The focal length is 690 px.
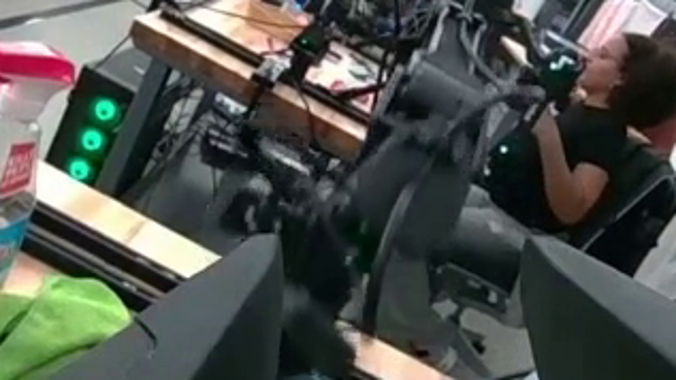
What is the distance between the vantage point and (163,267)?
82.9 centimetres

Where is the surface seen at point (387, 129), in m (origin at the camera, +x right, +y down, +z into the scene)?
(0.032, -0.040, 0.448)

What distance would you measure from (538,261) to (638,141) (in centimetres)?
235.4

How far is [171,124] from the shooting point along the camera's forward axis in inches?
109.84

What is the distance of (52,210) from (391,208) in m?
0.537

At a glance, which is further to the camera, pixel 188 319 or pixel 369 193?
pixel 369 193

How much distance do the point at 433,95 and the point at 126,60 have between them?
2185mm

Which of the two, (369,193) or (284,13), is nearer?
(369,193)

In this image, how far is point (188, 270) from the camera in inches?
34.31

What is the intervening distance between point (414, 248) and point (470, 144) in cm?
8.1

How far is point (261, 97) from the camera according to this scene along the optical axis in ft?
5.658

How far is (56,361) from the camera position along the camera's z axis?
1.971 ft

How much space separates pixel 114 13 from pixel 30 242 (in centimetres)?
398.6

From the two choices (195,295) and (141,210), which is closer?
(195,295)

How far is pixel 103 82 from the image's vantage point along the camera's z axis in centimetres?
225.5

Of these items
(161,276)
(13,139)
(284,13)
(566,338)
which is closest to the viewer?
(566,338)

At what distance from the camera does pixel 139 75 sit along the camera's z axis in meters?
2.364

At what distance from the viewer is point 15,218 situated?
0.596 meters

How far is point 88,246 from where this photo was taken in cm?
80.3

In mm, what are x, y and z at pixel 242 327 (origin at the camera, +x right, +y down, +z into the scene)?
(-11, 15, 79)

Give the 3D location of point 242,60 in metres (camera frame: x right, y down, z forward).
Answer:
(-0.255, -0.343, 1.821)

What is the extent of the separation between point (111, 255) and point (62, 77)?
0.317 metres

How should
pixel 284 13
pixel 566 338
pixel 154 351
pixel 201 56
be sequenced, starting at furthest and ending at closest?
pixel 284 13, pixel 201 56, pixel 566 338, pixel 154 351
